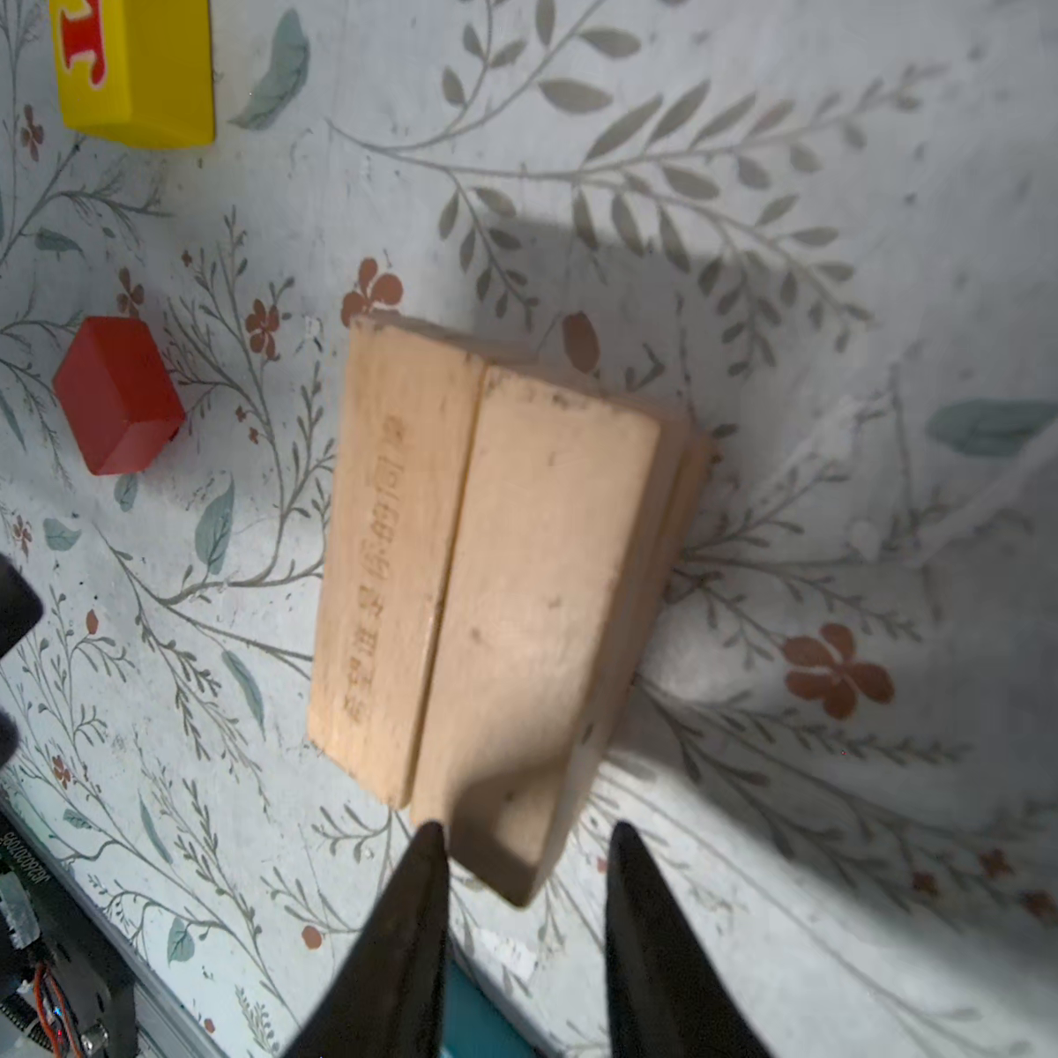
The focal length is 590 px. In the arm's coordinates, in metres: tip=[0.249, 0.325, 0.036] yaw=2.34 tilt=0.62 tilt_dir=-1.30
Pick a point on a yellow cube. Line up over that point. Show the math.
Yellow cube: pixel (130, 49)
Spot straight below the gripper: (521, 854)
Error right in the image ~ -0.092 m
Error up in the image ~ 0.132 m
Image right, in the arm's axes = (cos(yaw), sin(yaw)) = (cos(2.34), sin(2.34)) = (-0.696, 0.718)
Image up, in the arm's axes = (-sin(yaw), cos(yaw)) = (-0.718, -0.696)
Move = error right * image right + error up * image up = -0.092 * (-0.696, 0.718) + 0.132 * (-0.718, -0.696) = (-0.031, -0.158) m
Target = tip + move = (0.249, 0.325) + (-0.031, -0.158) = (0.218, 0.167) m
Length of the move = sqrt((-0.031)**2 + (-0.158)**2) = 0.161 m
Lined up before moving (within 0.02 m)? 0.161 >= 0.02, so no
